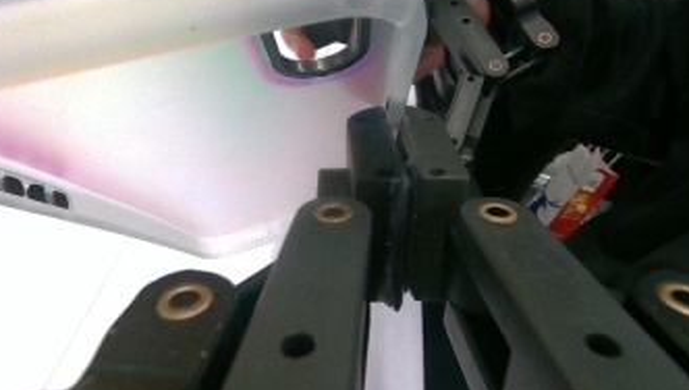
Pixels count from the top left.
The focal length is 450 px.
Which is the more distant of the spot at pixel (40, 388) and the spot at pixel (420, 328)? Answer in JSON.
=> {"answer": "spot at pixel (420, 328)"}
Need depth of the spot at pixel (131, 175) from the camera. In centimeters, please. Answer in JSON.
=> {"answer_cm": 15.3}
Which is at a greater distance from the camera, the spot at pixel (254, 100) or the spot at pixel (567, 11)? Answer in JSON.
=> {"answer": "spot at pixel (567, 11)"}
